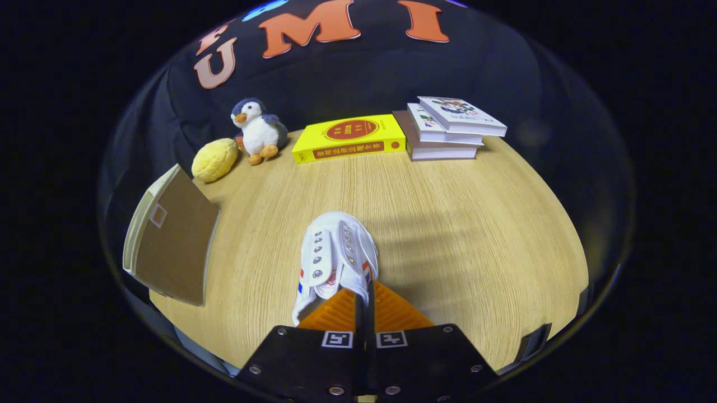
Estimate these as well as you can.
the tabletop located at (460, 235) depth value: 24.1 cm.
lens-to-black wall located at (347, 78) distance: 47.3 cm.
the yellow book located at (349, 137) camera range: 39.3 cm.
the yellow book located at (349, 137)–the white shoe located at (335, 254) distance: 33.4 cm.
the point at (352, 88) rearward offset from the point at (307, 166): 10.7 cm.
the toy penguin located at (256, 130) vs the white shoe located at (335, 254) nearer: The white shoe.
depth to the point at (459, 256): 21.9 cm.
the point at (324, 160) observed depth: 40.6 cm.
